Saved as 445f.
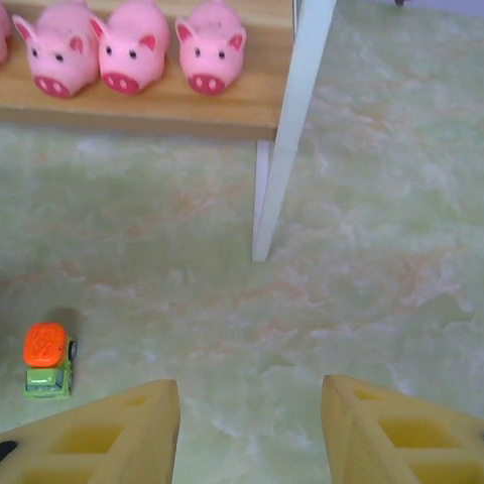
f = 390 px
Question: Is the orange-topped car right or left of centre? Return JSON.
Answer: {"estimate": "left"}

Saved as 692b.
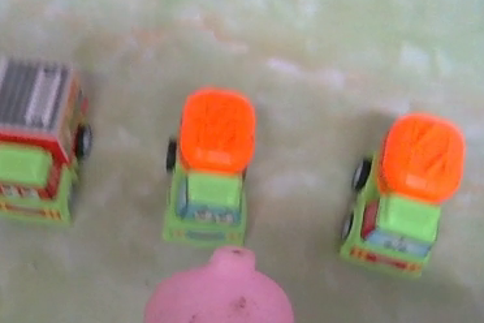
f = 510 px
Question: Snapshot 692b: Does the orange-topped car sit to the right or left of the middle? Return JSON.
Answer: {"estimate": "right"}

